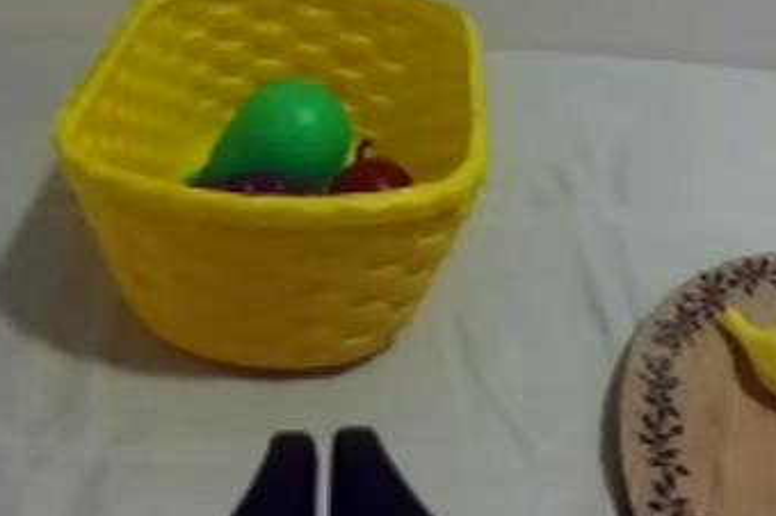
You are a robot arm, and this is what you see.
Is the pear thinner than 0.03 m in width?
No
In the image, to move the basket near <272, 281> to the pear, is the direction down or up?
Up
